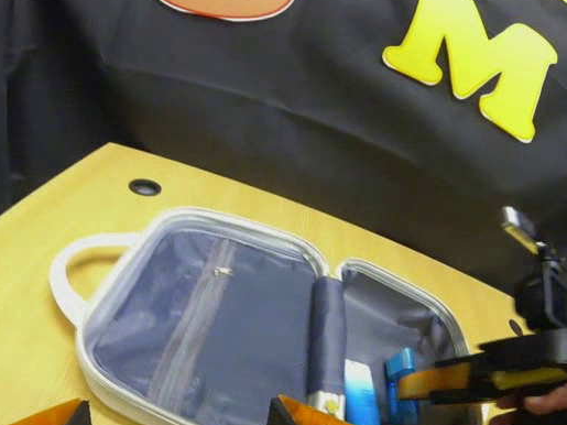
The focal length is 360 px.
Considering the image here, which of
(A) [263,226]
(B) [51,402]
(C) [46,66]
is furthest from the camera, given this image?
(C) [46,66]

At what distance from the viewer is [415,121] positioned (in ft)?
1.939

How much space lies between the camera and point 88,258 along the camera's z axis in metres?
0.331

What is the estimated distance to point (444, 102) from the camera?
568mm

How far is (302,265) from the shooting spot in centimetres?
41.6

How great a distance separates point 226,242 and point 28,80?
0.541 metres

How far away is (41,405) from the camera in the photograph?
7.17 inches

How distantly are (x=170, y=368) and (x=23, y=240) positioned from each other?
25.4 centimetres

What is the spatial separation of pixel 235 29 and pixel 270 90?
14.1 centimetres

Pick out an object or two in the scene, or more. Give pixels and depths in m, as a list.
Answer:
- suitcase [199,334]: 0.273 m
- tube [361,396]: 0.302 m

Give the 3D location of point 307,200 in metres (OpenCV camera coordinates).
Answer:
(0.048, -0.026, 0.682)

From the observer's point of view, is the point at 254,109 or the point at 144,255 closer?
the point at 144,255

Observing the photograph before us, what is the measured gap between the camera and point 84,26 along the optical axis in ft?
1.564

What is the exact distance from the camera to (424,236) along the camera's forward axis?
0.706 metres

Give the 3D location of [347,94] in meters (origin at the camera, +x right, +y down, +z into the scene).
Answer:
(0.122, -0.235, 0.579)

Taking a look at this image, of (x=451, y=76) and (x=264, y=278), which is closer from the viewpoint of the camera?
(x=264, y=278)

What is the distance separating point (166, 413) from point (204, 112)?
0.550 metres

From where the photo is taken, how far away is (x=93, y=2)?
1.498 ft
